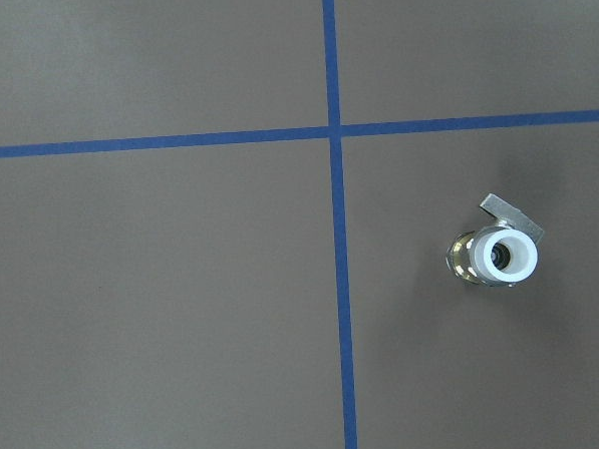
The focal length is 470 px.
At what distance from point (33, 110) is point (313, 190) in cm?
26.0

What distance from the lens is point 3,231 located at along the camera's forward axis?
1.347 ft

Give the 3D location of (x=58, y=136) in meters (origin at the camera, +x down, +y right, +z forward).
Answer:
(-0.078, -0.213, 0.414)

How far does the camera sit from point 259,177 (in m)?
0.400

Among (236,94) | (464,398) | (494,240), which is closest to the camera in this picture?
(494,240)

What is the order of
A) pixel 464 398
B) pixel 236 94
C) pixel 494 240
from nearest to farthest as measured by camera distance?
pixel 494 240 < pixel 464 398 < pixel 236 94

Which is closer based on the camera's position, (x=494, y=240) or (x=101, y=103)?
(x=494, y=240)

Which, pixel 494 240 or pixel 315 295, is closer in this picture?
pixel 494 240

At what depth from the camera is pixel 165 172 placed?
1.331 ft

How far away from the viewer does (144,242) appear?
402 millimetres

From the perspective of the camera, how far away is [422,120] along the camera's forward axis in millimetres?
395

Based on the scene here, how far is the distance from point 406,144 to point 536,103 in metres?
0.113

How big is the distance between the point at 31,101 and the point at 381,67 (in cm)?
31.1

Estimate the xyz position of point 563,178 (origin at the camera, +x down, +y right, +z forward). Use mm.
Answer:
(-38, 219, 385)

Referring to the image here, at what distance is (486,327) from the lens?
1.247 ft

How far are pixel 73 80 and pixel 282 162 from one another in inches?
7.92

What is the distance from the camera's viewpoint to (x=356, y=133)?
39.8 centimetres

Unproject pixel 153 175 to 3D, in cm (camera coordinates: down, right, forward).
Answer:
(-4.2, -12.7, 40.6)

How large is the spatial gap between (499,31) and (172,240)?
13.02 inches

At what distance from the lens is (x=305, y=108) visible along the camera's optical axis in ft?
1.318

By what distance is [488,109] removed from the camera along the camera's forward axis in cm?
39.2

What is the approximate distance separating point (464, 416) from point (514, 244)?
16.4 centimetres

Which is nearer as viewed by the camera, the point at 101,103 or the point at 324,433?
the point at 324,433
